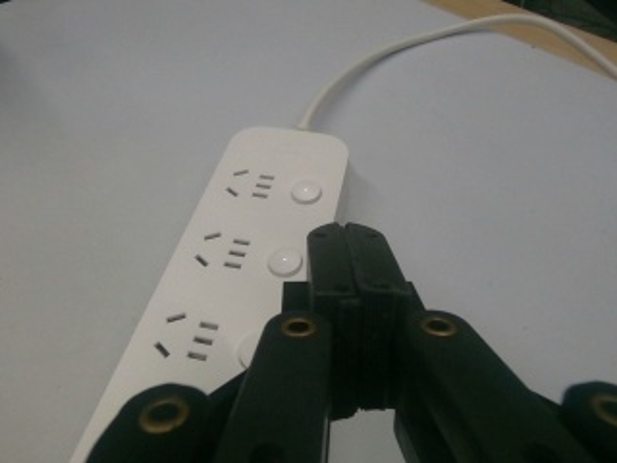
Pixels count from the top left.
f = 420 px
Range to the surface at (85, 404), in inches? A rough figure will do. It's roughly 7 in from the lens.
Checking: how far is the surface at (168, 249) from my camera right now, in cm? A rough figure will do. Somewhere near 23 cm.
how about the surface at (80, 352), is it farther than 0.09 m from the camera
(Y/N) Y.
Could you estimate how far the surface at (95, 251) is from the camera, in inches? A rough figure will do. 9 in from the camera.
